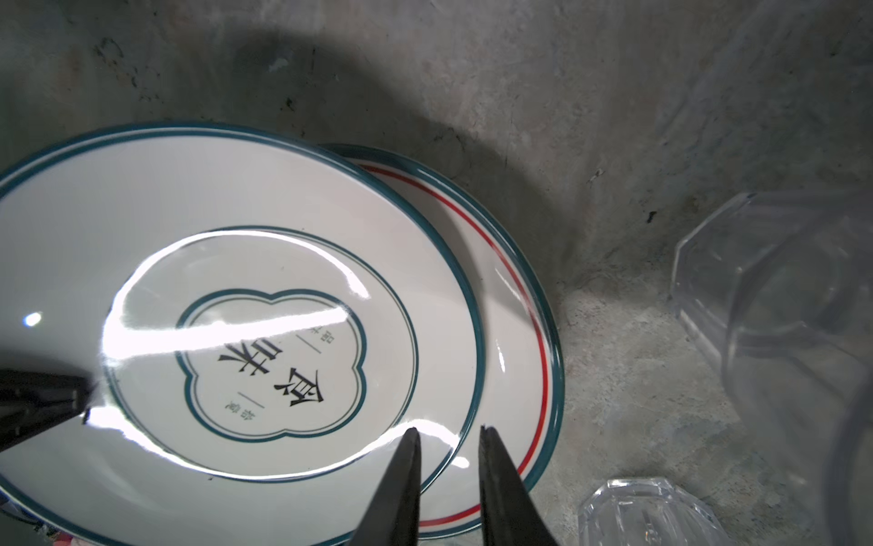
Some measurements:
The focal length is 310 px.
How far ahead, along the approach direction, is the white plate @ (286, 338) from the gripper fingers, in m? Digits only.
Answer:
0.046
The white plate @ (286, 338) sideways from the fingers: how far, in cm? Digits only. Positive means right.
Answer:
-6.9
